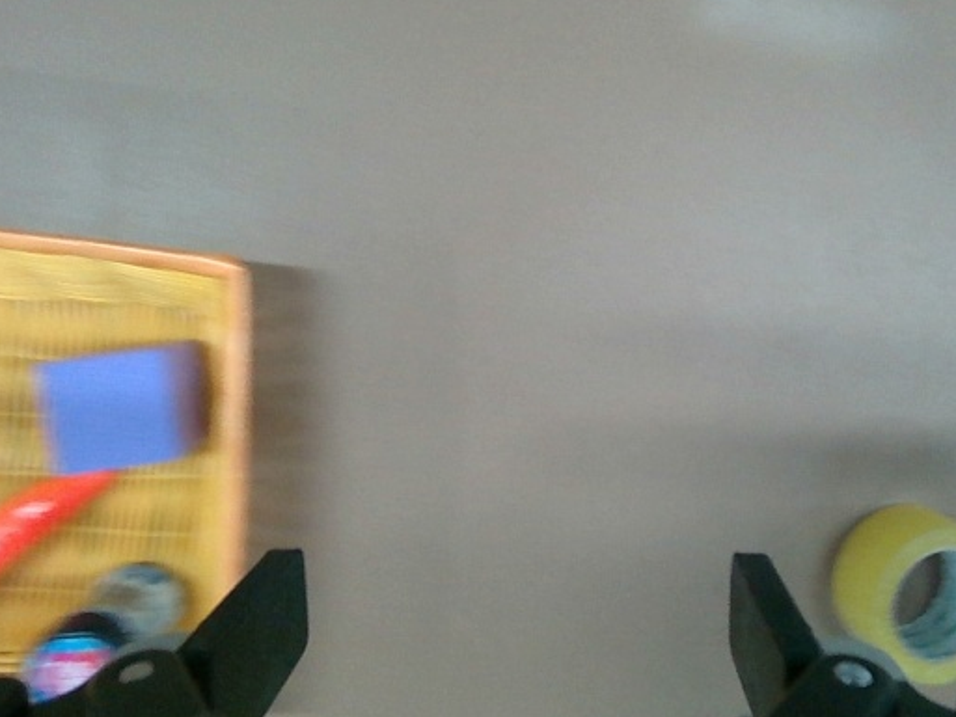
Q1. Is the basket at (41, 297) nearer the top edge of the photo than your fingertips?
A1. Yes.

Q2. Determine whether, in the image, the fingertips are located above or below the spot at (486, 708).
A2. Above.

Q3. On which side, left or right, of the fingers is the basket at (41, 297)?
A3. Left.

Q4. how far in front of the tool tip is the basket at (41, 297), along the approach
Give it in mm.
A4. About 262 millimeters.

